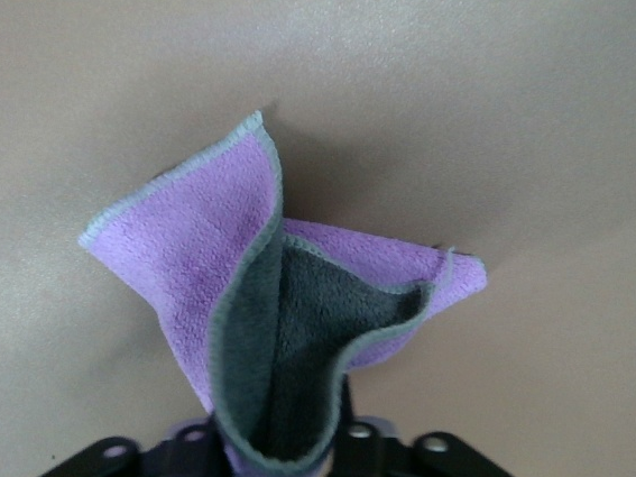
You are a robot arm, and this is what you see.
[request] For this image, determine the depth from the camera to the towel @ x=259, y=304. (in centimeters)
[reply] 15.5
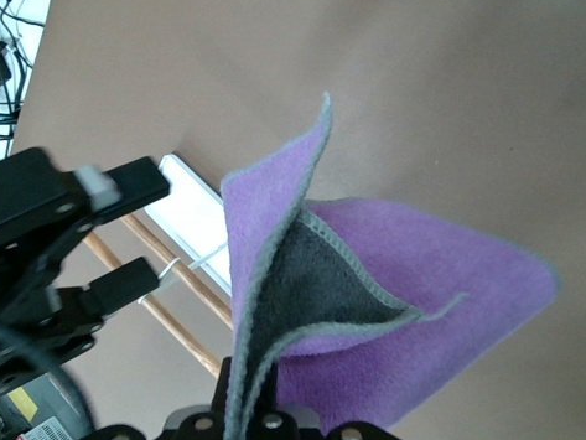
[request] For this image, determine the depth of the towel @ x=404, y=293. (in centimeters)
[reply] 18.8
